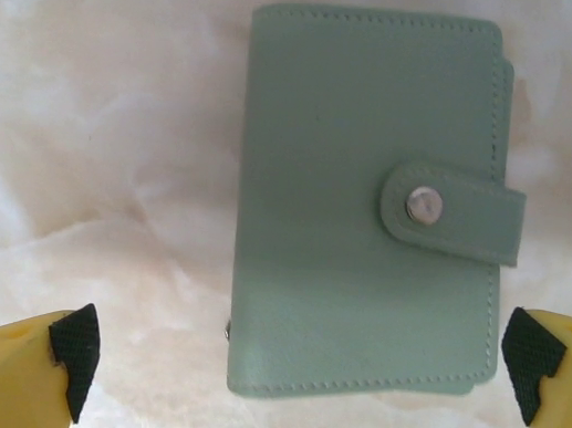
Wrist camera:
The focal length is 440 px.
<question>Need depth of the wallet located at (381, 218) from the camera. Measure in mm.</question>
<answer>Its depth is about 119mm.</answer>
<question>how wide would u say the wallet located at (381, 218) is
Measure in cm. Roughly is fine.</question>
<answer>My estimate is 8cm.</answer>
